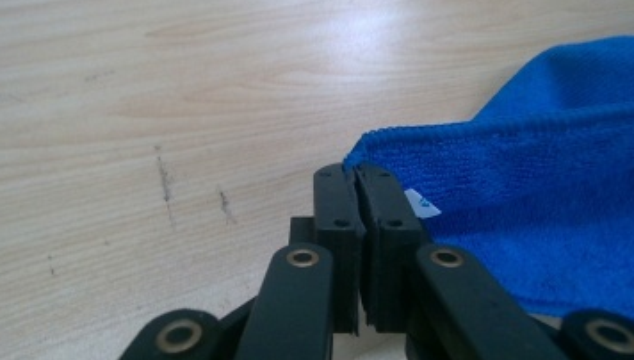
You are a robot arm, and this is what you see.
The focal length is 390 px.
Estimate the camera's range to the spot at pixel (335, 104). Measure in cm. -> Close to 19.3 cm.
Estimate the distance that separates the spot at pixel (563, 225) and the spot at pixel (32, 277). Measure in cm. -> Estimated: 20.4 cm.
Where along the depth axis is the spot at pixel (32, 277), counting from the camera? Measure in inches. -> It's roughly 5.2 in from the lens.
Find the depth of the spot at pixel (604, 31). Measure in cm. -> 25.7 cm.
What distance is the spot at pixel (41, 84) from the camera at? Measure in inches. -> The spot at pixel (41, 84) sits about 7.2 in away.
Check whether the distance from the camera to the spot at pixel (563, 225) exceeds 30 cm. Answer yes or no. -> No.
